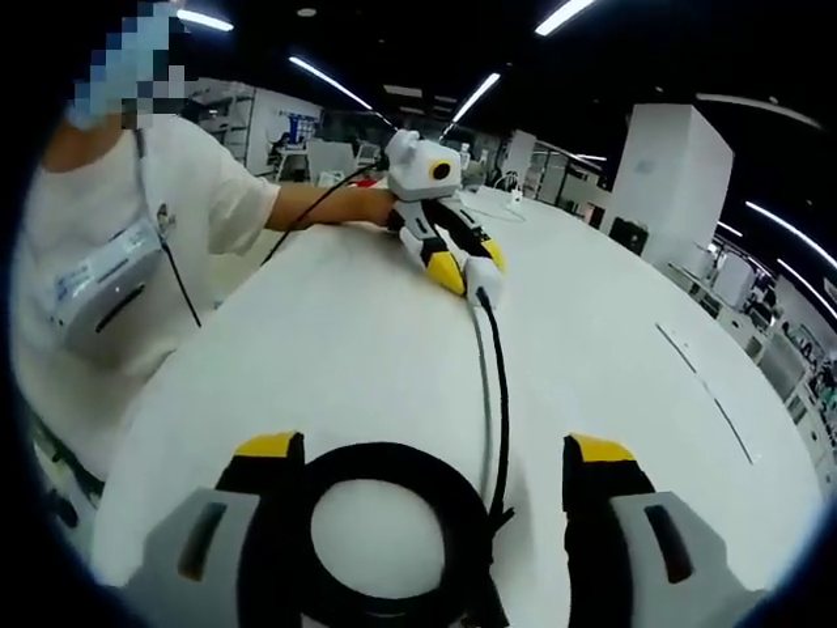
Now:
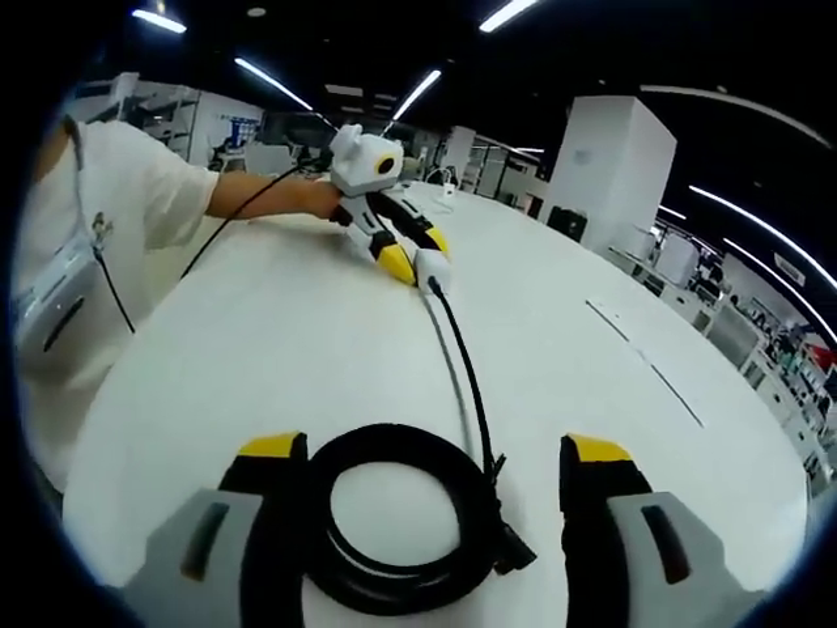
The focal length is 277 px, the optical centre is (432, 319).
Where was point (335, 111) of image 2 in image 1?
[394, 112]
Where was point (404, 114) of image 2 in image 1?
[464, 116]
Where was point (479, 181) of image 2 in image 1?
[540, 187]
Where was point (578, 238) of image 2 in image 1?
[639, 252]
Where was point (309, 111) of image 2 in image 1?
[368, 111]
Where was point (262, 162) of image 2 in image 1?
[323, 159]
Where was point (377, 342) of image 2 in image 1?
[469, 367]
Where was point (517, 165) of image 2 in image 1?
[577, 172]
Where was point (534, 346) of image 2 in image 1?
[616, 376]
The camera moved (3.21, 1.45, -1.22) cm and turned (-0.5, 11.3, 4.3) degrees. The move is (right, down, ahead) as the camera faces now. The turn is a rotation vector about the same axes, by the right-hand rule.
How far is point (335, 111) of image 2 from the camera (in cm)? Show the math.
Match in image 1: (394, 112)
Lens distortion: too large to triangulate
Depth ≈ 472.3 cm
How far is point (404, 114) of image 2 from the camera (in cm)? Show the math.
Match in image 1: (464, 116)
Lens distortion: too large to triangulate
Depth ≈ 510.0 cm
